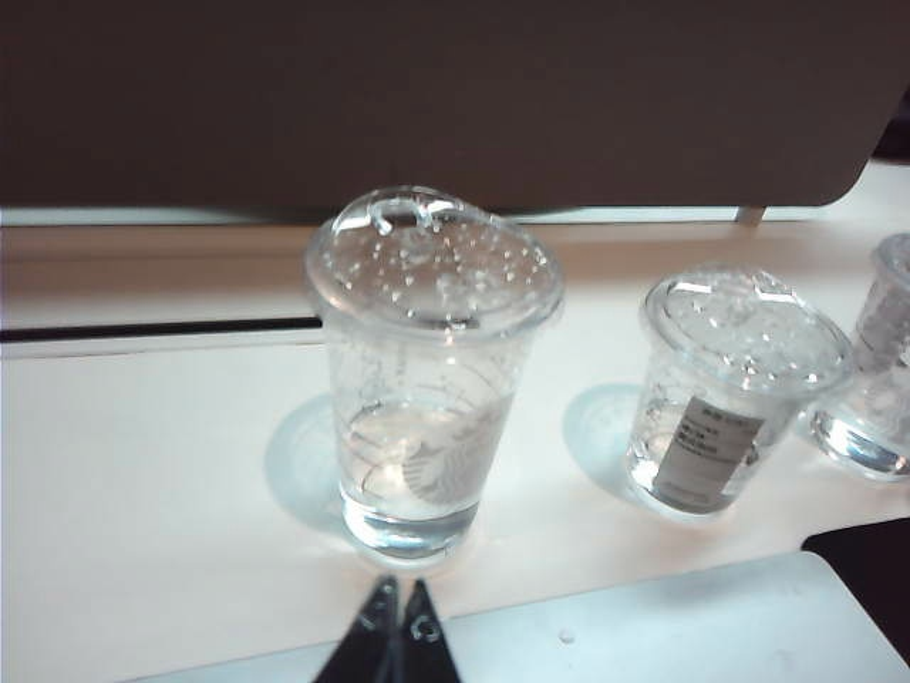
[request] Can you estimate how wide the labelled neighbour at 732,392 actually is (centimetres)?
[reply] About 8.3 cm.
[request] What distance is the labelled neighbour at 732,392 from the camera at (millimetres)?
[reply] Depth: 277 mm.
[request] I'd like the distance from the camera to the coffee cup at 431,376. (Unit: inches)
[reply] The camera is 8.7 in from the coffee cup at 431,376.
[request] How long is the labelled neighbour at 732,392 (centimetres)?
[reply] 12.6 cm end to end.
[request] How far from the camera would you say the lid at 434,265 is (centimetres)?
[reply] Looks like 23.1 cm.
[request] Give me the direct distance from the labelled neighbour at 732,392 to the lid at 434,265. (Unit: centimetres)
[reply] ~14.2 cm
